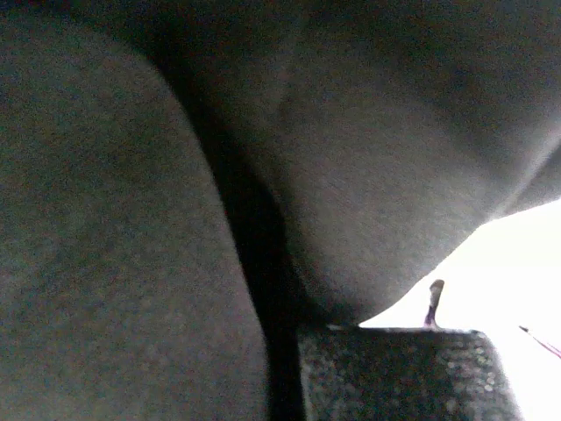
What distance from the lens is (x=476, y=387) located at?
31mm

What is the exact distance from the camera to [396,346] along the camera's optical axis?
33 mm

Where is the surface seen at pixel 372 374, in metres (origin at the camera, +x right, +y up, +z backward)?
(0.008, -0.015, -0.031)

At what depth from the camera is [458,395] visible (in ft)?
0.099

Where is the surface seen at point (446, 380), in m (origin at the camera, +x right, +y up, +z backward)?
(0.015, -0.015, -0.031)

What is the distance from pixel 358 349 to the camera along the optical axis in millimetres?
33

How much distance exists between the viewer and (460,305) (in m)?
0.265

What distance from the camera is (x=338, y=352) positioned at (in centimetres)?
3.3

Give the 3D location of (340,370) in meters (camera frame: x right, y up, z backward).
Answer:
(0.006, -0.015, -0.032)

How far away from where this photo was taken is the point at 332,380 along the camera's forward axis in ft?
0.105

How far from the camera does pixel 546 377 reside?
273mm

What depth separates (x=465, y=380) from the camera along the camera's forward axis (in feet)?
0.102
